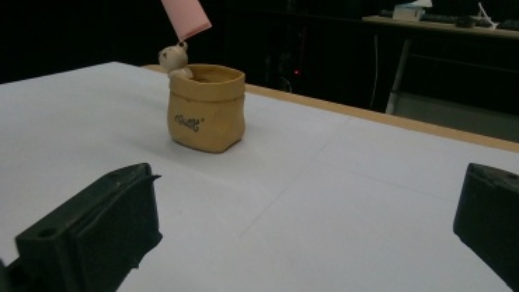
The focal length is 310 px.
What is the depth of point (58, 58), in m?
1.07
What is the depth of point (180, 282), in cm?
18.6
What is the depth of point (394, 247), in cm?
22.1
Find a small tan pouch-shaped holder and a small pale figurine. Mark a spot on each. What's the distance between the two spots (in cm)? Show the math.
Small tan pouch-shaped holder: pixel (205, 113), depth: about 30.2 cm
Small pale figurine: pixel (174, 54), depth: about 29.1 cm
Gap in the image plane: about 6.1 cm
Depth gap = 30.2 - 29.1 = 1.1 cm
Total distance = sqrt(gap in the image plane^2 + depth gap^2) = sqrt(6.1^2 + 1.1^2) = 6.2 cm
